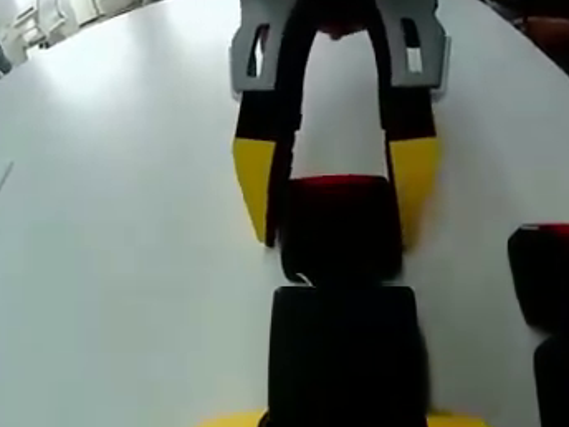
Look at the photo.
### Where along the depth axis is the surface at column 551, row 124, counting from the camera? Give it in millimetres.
198

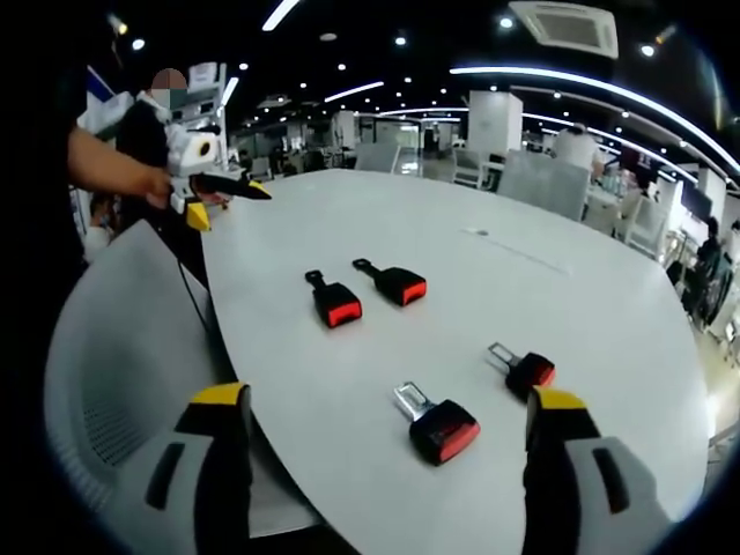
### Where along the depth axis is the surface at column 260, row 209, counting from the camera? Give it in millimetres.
857

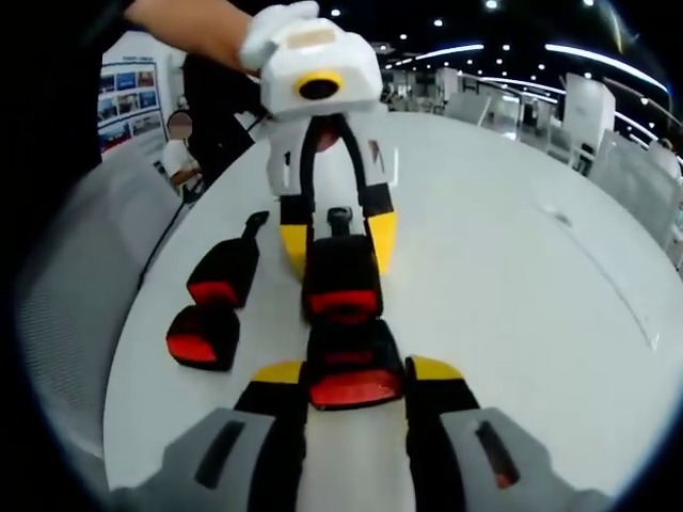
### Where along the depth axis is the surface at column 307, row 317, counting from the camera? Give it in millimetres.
155

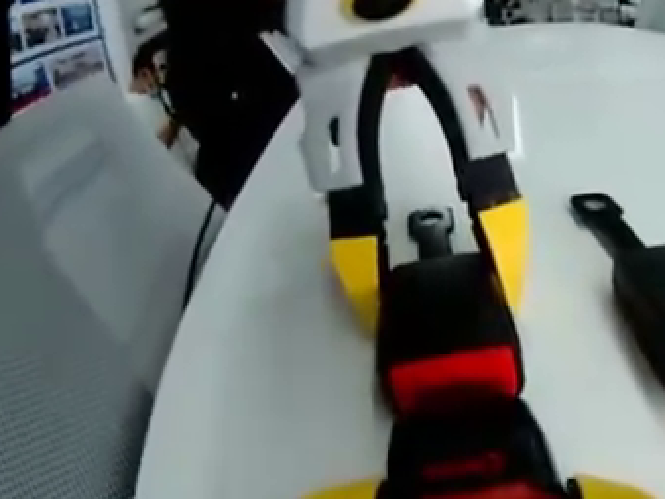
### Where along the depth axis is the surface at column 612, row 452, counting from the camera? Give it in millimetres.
101

